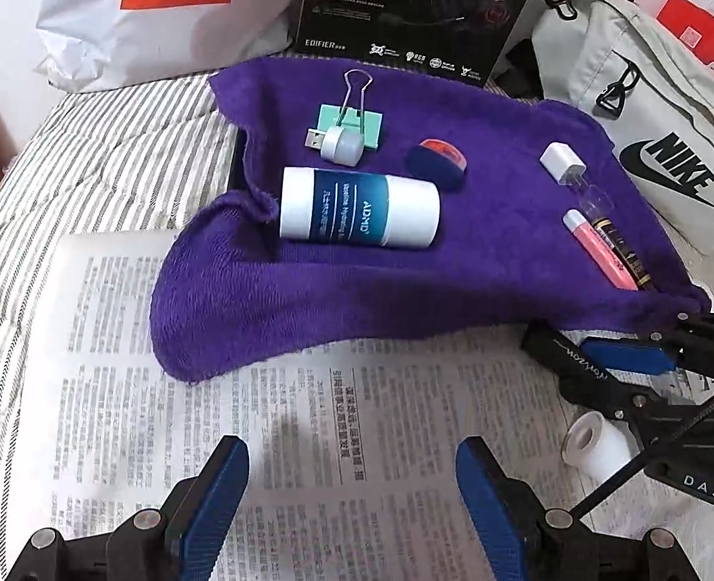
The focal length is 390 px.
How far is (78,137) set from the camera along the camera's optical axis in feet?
0.736

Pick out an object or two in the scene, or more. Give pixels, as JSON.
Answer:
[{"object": "grey Nike bag", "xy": [665, 142]}]

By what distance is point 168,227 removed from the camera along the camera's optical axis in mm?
191

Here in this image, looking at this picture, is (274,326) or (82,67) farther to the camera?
(82,67)

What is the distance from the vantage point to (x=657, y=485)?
0.520ft

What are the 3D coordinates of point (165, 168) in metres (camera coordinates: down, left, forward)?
(-0.082, 0.121, 0.216)

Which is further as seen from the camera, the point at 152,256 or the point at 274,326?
the point at 152,256

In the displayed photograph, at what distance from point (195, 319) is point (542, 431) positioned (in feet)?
0.552

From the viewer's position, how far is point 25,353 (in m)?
0.134

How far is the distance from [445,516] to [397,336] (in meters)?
0.085

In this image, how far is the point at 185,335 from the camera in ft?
0.449

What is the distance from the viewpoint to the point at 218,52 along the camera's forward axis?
27.4 centimetres

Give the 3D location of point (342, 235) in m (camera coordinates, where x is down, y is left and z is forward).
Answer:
(-0.026, 0.007, 0.181)

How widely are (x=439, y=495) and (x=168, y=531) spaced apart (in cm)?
11.3

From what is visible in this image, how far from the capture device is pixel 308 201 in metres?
0.168

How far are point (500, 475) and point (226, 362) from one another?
11.2 cm

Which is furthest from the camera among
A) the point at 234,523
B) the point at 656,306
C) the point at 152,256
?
the point at 656,306

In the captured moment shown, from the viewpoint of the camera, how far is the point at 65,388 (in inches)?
5.07
